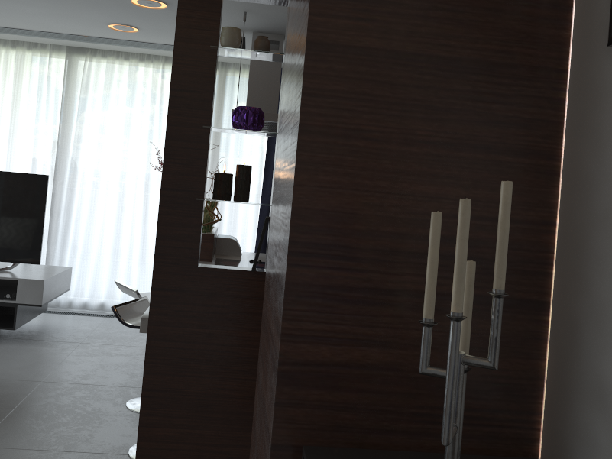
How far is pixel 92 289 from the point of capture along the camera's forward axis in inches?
260

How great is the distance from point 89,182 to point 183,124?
4.24 m

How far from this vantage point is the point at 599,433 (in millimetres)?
958

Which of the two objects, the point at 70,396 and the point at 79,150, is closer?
the point at 70,396

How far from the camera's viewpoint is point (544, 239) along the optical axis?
1.11m

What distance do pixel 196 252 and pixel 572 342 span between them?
1884 mm

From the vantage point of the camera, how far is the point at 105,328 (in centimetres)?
596

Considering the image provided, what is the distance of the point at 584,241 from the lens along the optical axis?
3.35ft

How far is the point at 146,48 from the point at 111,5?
141 centimetres

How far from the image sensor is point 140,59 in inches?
259

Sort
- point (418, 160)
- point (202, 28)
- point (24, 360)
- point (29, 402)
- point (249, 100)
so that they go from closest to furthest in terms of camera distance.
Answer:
1. point (418, 160)
2. point (202, 28)
3. point (29, 402)
4. point (24, 360)
5. point (249, 100)

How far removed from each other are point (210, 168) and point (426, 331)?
19.4ft

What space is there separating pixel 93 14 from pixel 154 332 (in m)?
3.27

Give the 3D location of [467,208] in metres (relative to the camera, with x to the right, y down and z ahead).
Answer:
(0.19, -0.02, 0.81)

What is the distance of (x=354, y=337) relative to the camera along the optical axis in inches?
42.6

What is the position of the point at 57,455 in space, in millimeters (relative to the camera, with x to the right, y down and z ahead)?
(-1154, 1046, 3208)

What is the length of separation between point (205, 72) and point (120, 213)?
13.6 feet

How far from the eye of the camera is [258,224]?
22.0 ft

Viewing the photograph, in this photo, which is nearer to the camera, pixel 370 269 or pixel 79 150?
pixel 370 269

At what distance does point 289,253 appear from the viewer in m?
1.06

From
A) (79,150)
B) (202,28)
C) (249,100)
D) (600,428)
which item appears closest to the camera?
(600,428)

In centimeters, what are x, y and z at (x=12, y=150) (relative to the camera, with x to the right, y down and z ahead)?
(-284, -76, 646)

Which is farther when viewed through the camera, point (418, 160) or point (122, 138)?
point (122, 138)
